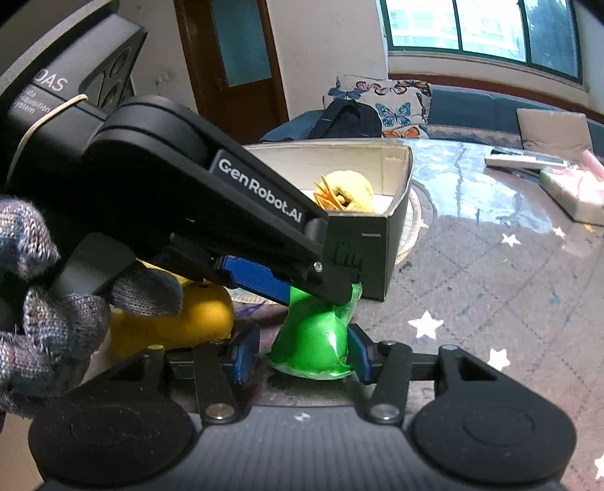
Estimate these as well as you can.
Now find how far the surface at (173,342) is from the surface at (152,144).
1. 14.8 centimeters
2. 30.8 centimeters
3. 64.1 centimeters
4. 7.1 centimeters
1. 14.8 centimeters
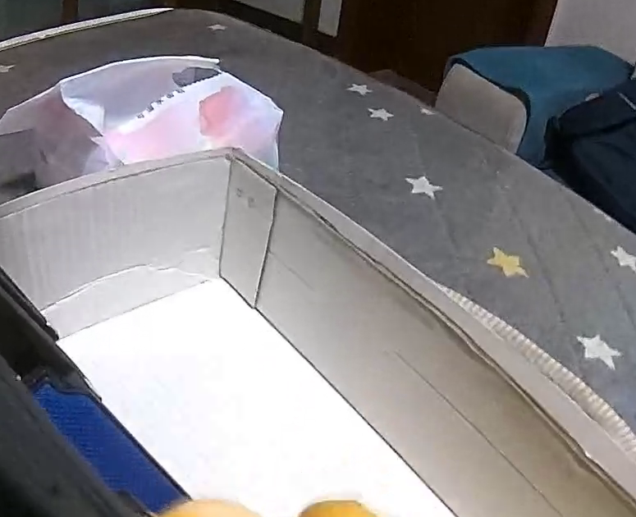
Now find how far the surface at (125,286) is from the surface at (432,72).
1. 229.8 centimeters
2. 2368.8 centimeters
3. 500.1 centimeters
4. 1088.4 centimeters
1. 229.8 centimeters
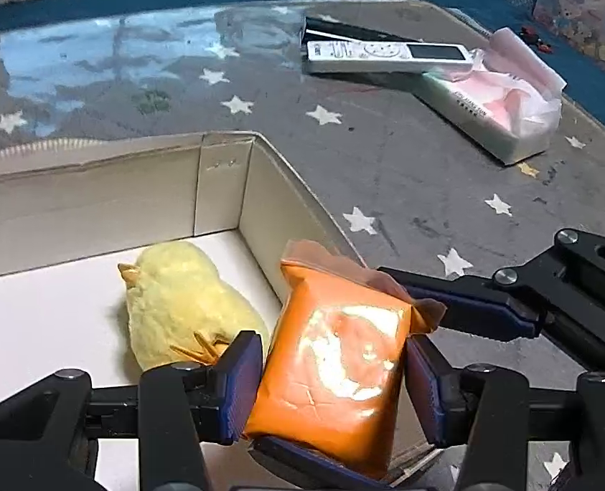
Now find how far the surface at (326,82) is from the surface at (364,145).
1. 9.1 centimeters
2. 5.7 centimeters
1. 9.1 centimeters
